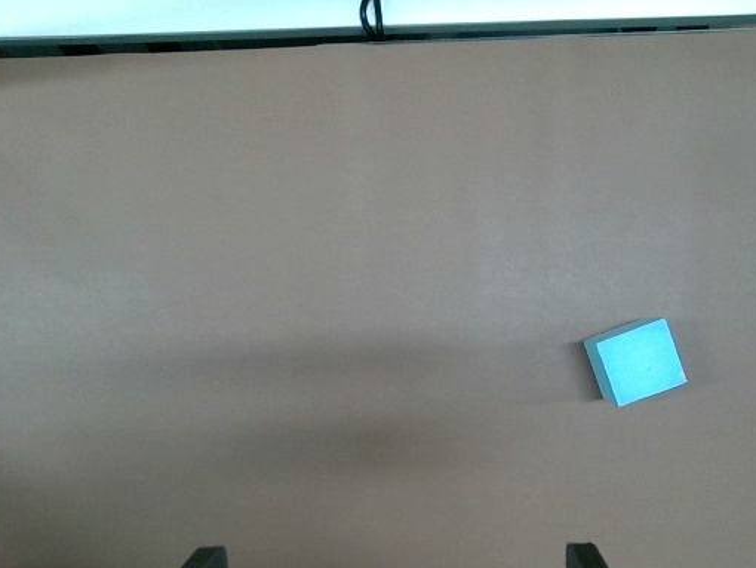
For a narrow frame that holds only half the photo, right or left, which half should go in so the light blue cube at pixel <635, 361> is included?
Right.
To slide the light blue cube at pixel <635, 361> away from the centre of the photo, which side of it should I push, left or right?
Left.
